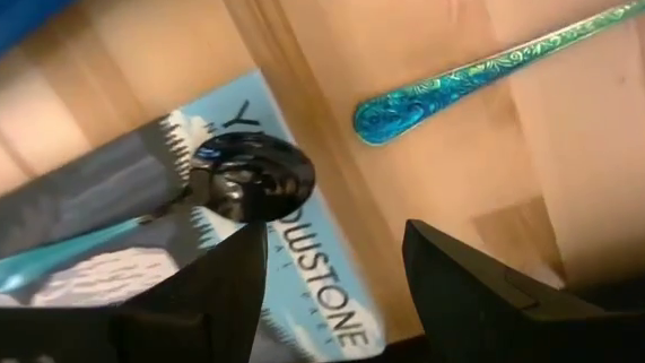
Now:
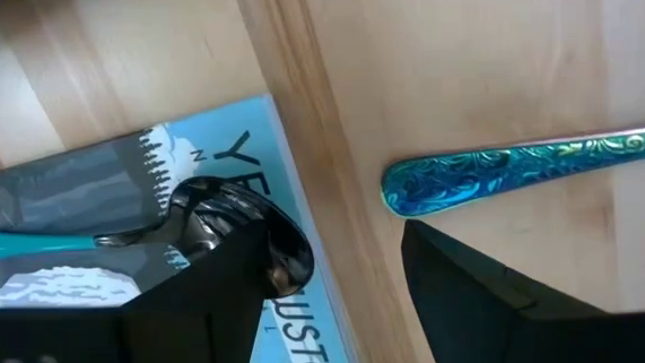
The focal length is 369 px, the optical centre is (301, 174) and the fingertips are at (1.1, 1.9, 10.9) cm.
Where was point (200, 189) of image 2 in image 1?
[224, 148]
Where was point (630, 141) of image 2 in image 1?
[513, 56]
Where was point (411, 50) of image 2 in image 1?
[357, 16]
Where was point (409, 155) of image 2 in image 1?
[369, 95]
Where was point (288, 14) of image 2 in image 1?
[265, 8]
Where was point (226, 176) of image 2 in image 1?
[242, 131]
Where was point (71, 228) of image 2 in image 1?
[107, 216]
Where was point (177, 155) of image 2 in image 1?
[193, 131]
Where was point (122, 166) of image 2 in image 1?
[147, 150]
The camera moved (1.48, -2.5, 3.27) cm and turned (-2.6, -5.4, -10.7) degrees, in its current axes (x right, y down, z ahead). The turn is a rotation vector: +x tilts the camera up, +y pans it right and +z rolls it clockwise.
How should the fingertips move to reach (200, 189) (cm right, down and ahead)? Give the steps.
Same point in image 1: (224, 148)
Lens distortion: small
With the camera's turn undone = (224, 148) rotated by (2.6, 5.4, 10.7) degrees = (267, 121)
Disparity in y = 121 - 189 = -68 px
Pixels from centre = 121 - 174 = -53 px
Depth = (focal length * move down - pixels from centre * move ahead) / disparity = (369 * (-2.5) - (-53) * 3.27) / (-68) = (-922.5 - (-173.31)) / (-68) = -749.19 / (-68) = 11.0 cm
Right of the camera = (x - centre x) * depth / focal length = (200 - 301) * 11.0 / 369 = -3.0 cm
Down from the camera = (y - centre y) * depth / focal length = (189 - 174) * 11.0 / 369 = 0.4 cm
From the fingertips = (right, down, depth) - fingertips = (-3.0, 0.4, 11.0) - (1.1, 1.9, 10.9) = (-4.1, -1.5, 0.1) cm
Would closing now pinch that exact spot? maybe
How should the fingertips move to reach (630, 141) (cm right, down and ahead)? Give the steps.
Same point in image 1: (513, 56)
Lens distortion: small
With the camera's turn undone = (513, 56) rotated by (2.6, 5.4, 10.7) degrees = (587, 77)
Disparity in y = 77 - 141 = -64 px
Pixels from centre = 77 - 174 = -97 px
Depth = (focal length * move down - pixels from centre * move ahead) / disparity = (369 * (-2.5) - (-97) * 3.27) / (-64) = (-922.5 - (-317.19)) / (-64) = -605.31 / (-64) = 9.5 cm
Right of the camera: about 8.6 cm
Down from the camera: about -0.8 cm
From the fingertips = (right, down, depth) - fingertips = (8.6, -0.8, 9.5) - (1.1, 1.9, 10.9) = (7.5, -2.7, -1.4) cm
Would closing now pinch that exact spot? no
